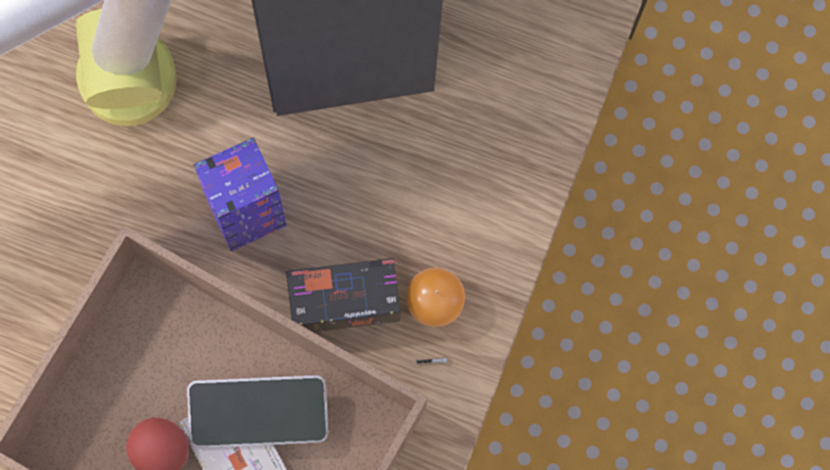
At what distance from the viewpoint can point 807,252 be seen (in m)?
3.18

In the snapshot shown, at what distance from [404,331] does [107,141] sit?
42.9cm

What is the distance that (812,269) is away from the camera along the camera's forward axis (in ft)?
10.43

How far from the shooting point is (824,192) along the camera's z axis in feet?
10.51

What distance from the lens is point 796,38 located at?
325.0 cm

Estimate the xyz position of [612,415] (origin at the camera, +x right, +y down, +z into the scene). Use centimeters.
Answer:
(29.6, 27.1, 313.0)

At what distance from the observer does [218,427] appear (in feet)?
7.96

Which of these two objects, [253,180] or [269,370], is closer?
[253,180]

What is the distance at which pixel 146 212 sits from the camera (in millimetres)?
2514

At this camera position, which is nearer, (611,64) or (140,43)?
(140,43)

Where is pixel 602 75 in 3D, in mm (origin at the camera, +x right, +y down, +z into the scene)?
(229, -195, 2556)

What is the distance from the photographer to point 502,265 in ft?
8.23

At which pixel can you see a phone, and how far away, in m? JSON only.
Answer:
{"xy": [257, 411], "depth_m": 2.425}

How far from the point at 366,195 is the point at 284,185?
10.0cm

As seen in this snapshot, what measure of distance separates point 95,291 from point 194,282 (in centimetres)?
12.5

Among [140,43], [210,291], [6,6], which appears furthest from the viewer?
[210,291]

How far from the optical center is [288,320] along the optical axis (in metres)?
2.37

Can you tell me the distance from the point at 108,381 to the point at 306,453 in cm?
25.1
